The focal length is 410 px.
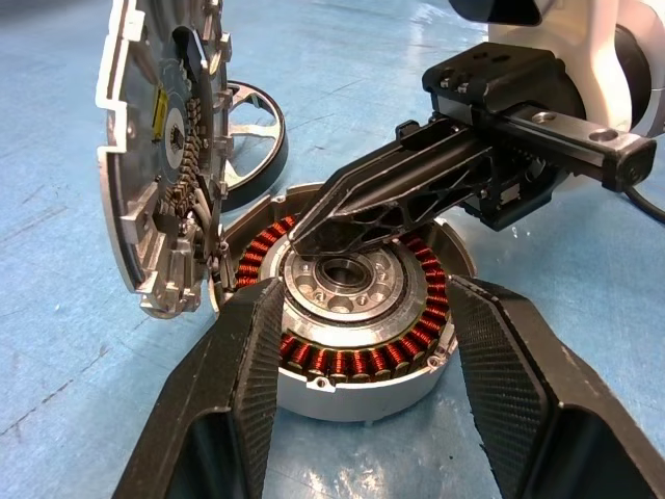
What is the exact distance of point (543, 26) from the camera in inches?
5.27

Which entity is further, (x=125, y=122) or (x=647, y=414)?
(x=647, y=414)

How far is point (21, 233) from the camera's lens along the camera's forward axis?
195mm

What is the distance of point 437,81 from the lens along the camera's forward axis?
5.65 inches

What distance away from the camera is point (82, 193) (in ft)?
0.714

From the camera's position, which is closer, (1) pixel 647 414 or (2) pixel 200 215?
(2) pixel 200 215

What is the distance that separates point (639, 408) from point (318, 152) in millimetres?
203

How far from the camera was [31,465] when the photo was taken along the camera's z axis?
12.4cm

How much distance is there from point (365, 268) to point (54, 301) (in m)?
0.128

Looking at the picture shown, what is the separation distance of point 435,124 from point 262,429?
0.386 feet

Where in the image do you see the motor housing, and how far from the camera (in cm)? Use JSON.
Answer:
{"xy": [358, 367], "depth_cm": 12.6}

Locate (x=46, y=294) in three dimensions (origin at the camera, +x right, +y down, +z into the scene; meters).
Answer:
(-0.120, 0.017, 0.170)

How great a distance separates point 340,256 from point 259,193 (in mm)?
86

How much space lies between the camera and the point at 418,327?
0.138m

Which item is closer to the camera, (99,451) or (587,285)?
(99,451)

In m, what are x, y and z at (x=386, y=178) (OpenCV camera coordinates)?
(0.018, -0.025, 0.137)

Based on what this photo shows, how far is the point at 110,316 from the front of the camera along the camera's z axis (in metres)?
0.164

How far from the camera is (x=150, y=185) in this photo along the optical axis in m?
0.088
